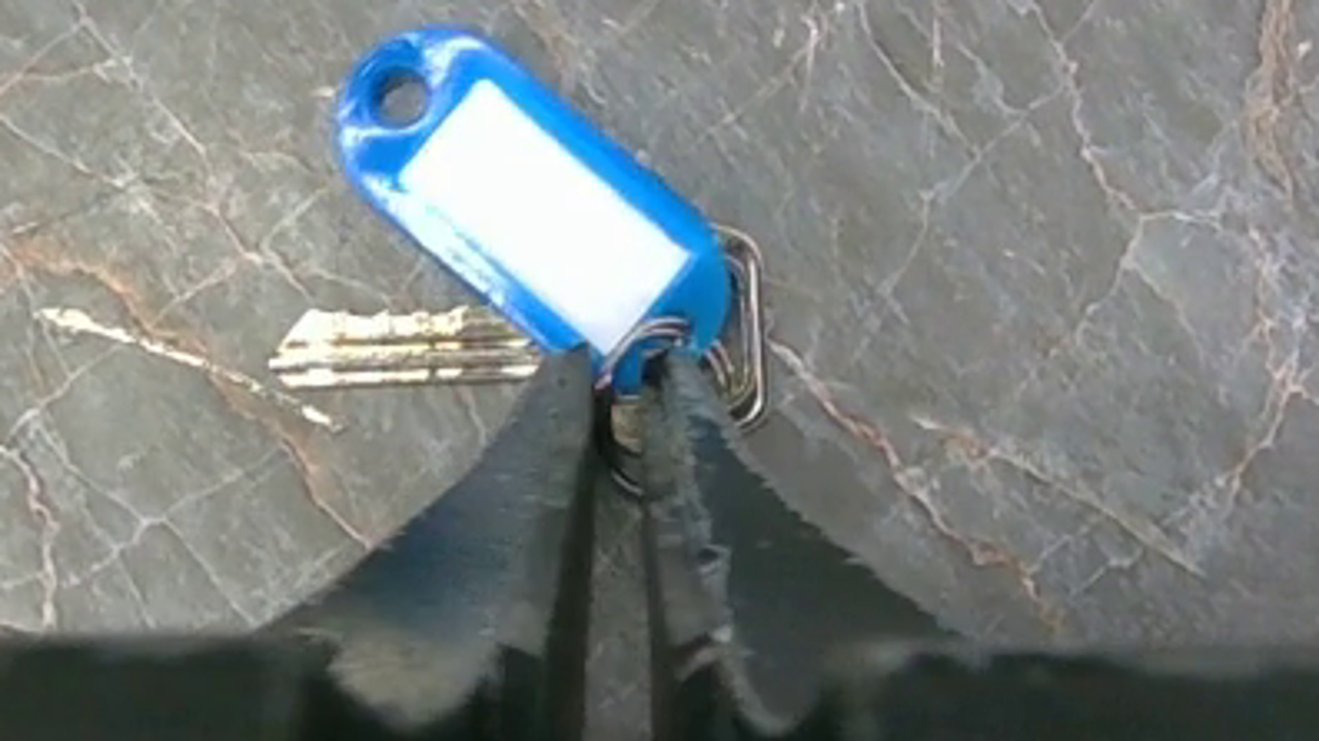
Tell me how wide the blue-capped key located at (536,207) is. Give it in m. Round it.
0.02 metres

